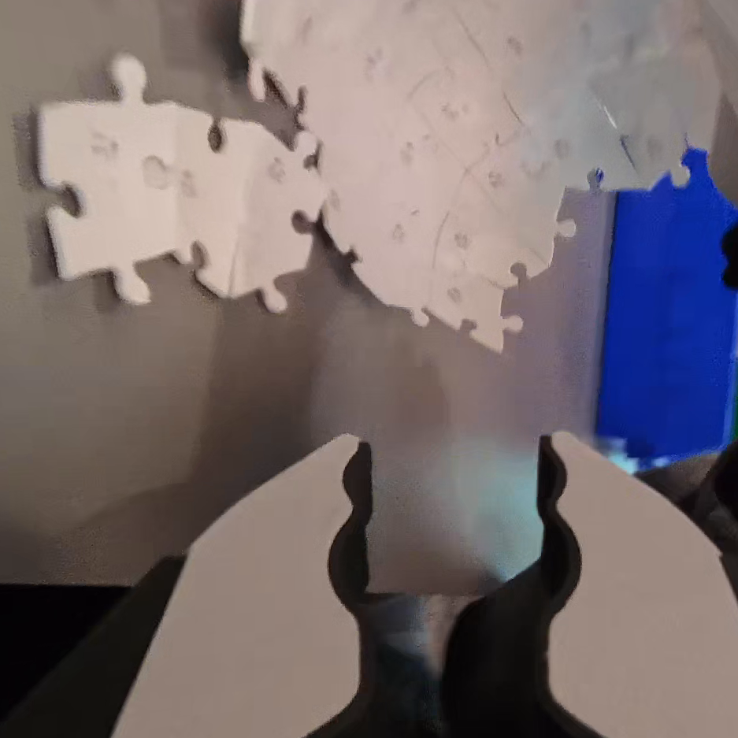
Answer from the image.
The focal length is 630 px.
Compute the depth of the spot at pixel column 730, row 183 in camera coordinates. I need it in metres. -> Around 0.18 metres
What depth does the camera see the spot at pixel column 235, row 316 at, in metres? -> Around 0.16 metres
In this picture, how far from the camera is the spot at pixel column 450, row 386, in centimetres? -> Around 27 centimetres
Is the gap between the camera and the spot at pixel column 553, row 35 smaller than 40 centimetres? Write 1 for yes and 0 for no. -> 1
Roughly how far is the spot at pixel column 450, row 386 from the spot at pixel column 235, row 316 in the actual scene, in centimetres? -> Around 12 centimetres
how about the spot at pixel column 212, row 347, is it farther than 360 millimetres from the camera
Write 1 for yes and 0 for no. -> 0
